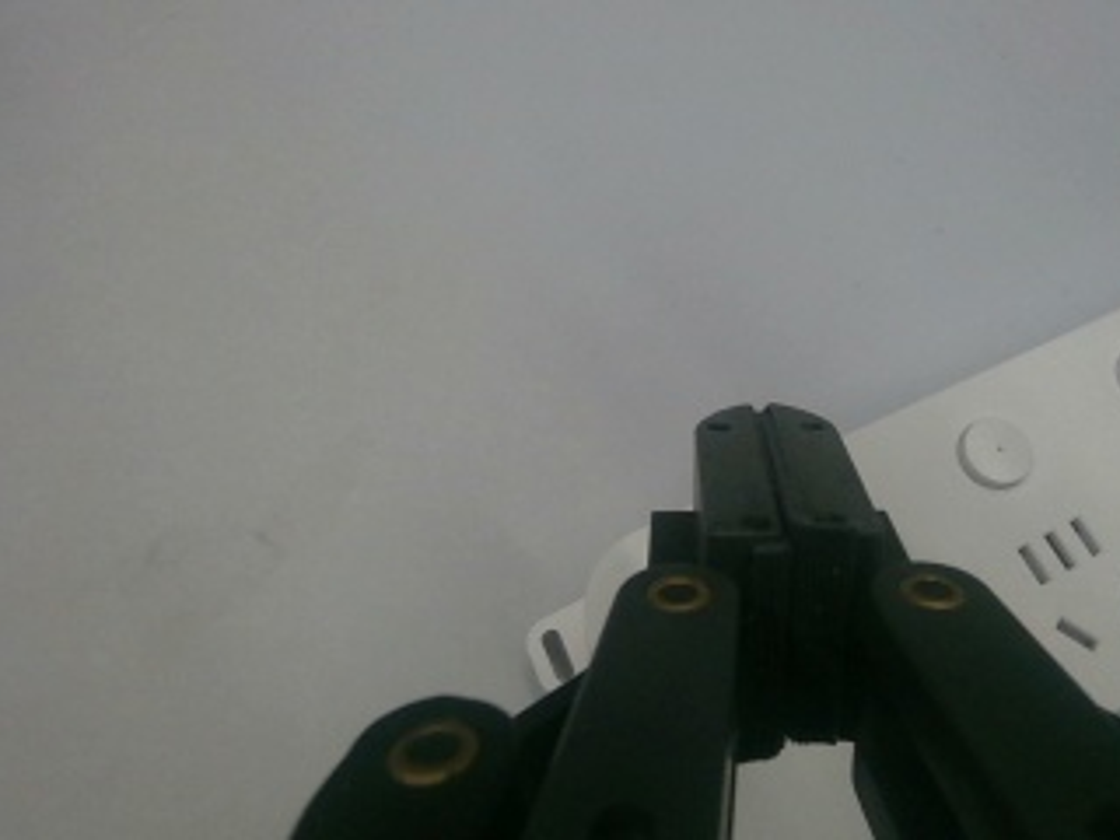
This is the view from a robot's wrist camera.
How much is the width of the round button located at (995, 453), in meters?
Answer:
0.014 m
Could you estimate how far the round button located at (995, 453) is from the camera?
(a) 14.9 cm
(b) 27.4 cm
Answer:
a
